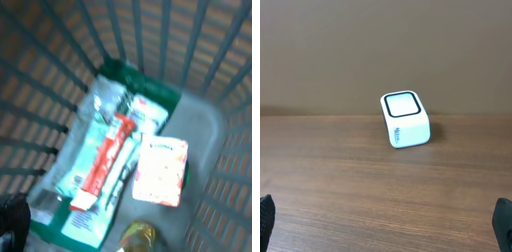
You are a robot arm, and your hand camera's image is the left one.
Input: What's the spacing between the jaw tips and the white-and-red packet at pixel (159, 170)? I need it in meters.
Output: 0.152
